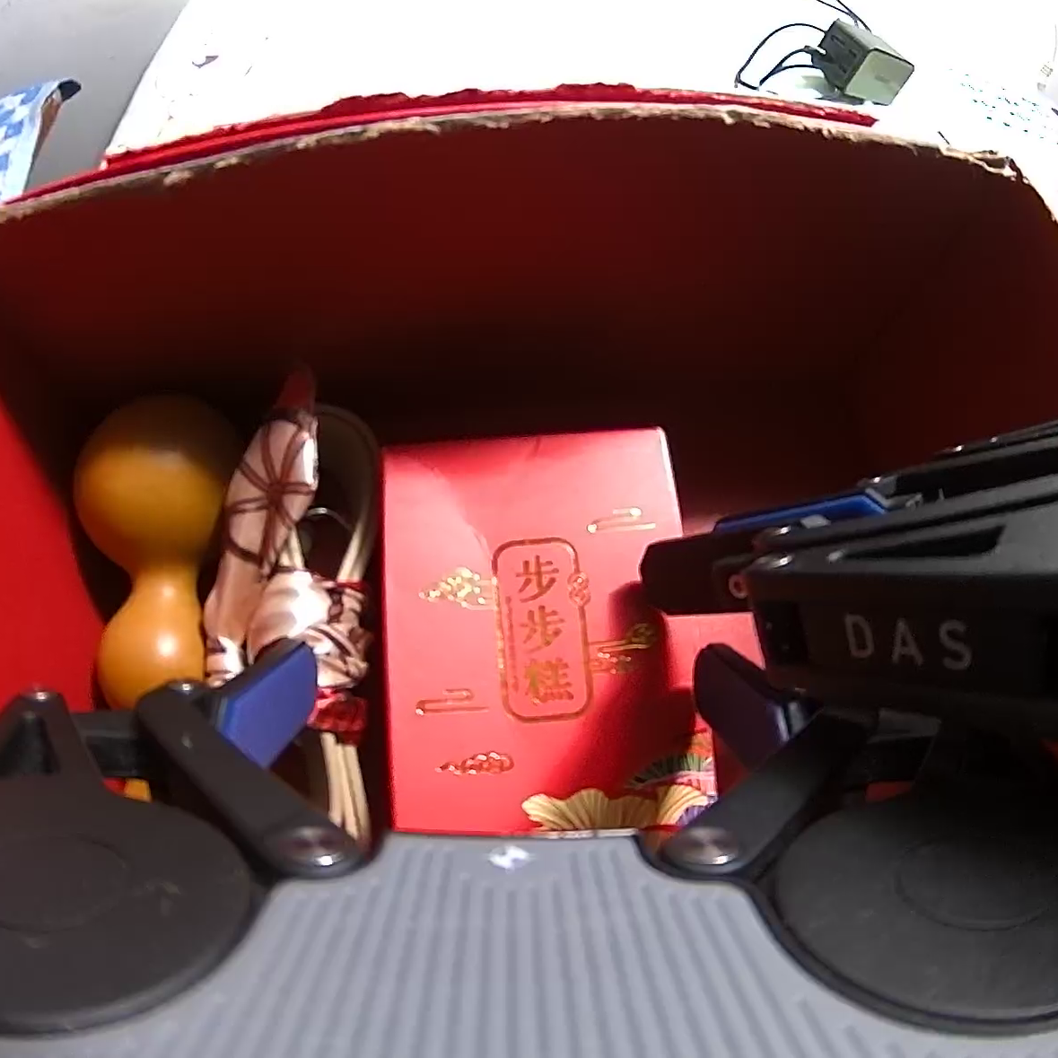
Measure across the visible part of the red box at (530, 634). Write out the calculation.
Real size ≈ 7.1 cm
Edge pixels: (385, 643), (665, 627)
Size in the image = sqrt((665 - 385)^2 + (643 - 627)^2) = 280 px
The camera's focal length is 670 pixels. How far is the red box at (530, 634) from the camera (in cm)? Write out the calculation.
Depth = focal length * real size / size in the image = 670 * 7.1 / 280 = 17.0 cm
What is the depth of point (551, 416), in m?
0.226
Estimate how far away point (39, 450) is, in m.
0.157
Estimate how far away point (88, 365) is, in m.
0.159
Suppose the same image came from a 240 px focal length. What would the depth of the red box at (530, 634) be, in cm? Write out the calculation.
Depth = focal length * real size / size in the image = 240 * 7.1 / 280 = 6.1 cm
